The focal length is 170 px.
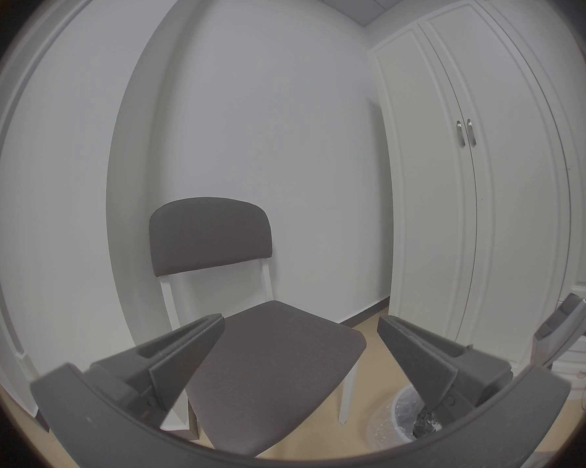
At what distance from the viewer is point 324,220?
83.8 centimetres

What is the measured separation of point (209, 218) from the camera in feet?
1.50

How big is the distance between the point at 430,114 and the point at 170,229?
3.480 feet

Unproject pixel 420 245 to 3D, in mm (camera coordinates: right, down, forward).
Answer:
(589, 52, 663)

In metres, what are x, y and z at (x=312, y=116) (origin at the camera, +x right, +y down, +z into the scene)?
(0.097, -0.614, 0.772)

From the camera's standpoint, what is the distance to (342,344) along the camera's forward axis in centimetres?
33.5

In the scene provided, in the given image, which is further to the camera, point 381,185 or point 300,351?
point 381,185

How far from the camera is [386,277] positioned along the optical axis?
1141mm

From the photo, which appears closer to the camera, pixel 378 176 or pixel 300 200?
pixel 300 200

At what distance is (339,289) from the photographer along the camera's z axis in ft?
3.01

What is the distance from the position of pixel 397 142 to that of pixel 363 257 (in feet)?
2.26

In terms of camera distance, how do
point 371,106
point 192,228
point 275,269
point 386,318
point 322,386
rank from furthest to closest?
point 371,106
point 275,269
point 192,228
point 322,386
point 386,318

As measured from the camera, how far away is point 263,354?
12.49 inches

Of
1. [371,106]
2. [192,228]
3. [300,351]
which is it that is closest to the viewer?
[300,351]

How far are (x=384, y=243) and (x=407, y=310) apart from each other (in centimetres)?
49.8

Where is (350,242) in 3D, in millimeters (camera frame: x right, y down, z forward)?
(327, 49, 934)

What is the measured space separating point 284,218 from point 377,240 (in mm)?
698

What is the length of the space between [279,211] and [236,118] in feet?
1.46

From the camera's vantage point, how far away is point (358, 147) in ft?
3.05

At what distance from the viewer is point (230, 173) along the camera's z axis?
2.032ft

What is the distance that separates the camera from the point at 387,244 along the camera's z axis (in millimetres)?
1119

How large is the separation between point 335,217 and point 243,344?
2.328 feet
